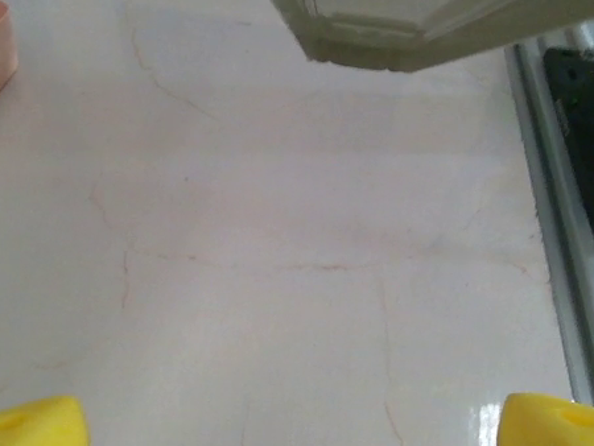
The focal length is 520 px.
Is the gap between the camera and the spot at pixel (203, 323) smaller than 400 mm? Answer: Yes
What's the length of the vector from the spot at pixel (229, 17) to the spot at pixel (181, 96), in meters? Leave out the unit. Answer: 0.125
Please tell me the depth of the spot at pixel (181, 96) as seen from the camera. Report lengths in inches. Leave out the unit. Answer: 14.6
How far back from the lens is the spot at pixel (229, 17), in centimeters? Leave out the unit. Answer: 45.5
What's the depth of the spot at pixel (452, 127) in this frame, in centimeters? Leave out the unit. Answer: 37.3
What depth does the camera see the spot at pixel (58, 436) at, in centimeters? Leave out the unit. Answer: 8.3
